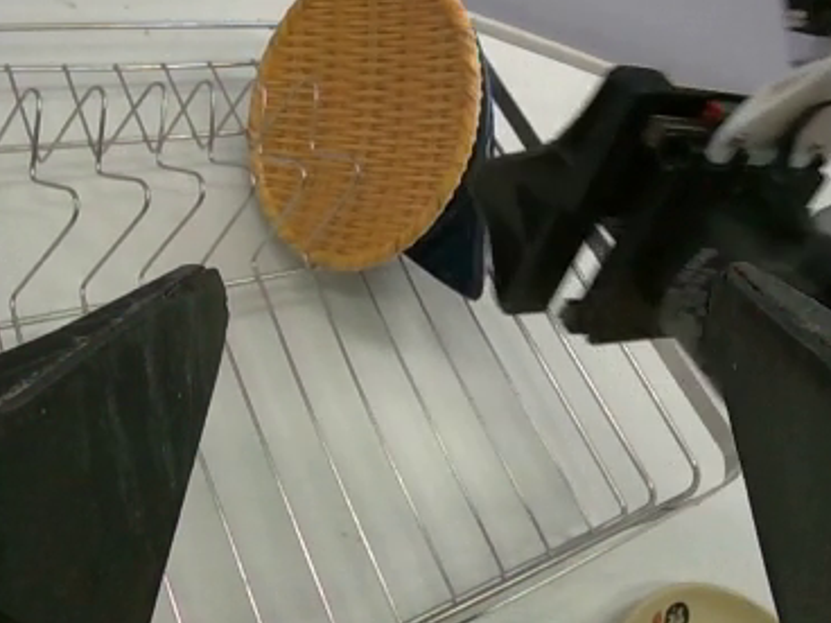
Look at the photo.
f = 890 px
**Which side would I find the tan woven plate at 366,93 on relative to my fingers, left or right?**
left

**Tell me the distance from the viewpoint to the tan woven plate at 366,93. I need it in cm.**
48.7 cm

